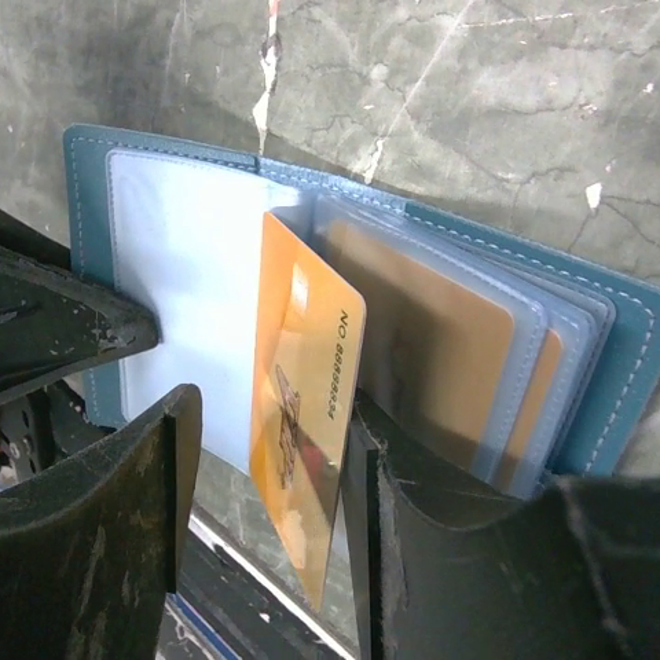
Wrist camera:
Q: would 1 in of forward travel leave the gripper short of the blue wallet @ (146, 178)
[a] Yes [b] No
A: [a] Yes
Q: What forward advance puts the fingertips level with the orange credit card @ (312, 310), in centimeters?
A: 0.6 cm
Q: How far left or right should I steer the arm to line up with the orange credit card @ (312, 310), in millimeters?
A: right: 10 mm
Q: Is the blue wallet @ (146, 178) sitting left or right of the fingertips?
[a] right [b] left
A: [b] left
